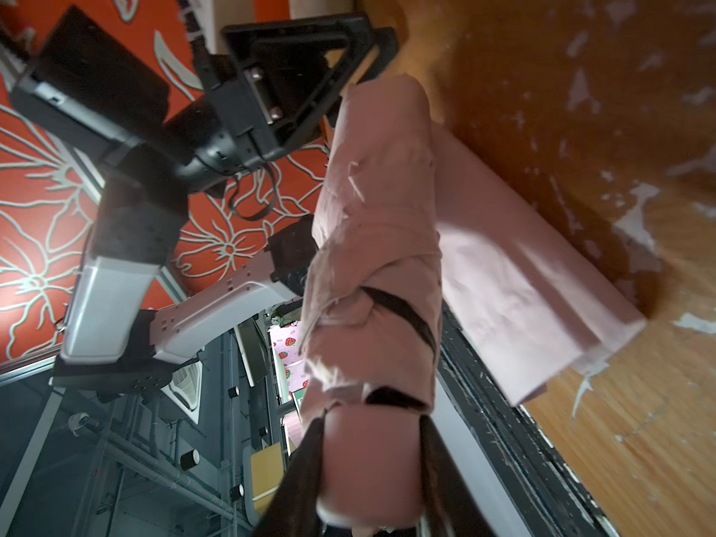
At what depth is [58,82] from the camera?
19.1 centimetres

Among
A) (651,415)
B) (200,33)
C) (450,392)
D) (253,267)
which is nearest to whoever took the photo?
(651,415)

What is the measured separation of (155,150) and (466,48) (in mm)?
231

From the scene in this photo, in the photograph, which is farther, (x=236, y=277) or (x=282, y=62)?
(x=236, y=277)

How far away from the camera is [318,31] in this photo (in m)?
0.171

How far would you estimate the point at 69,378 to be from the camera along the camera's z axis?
0.368 metres

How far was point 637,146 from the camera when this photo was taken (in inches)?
3.81

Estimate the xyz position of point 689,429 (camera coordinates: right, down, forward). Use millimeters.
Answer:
(126, 57, 109)

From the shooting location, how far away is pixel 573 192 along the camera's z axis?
12.5cm

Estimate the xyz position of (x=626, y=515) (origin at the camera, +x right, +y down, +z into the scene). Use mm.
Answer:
(139, 119, 151)

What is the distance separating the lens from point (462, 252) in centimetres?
14.0

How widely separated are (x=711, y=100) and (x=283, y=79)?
0.190 m

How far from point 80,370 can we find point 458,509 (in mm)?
463

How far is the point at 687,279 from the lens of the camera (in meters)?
0.095

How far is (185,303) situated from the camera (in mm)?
413

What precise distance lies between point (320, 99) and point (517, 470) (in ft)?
1.005

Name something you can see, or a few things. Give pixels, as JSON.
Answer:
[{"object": "pale pink umbrella", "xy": [371, 279]}]

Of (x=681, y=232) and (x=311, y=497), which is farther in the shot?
(x=681, y=232)
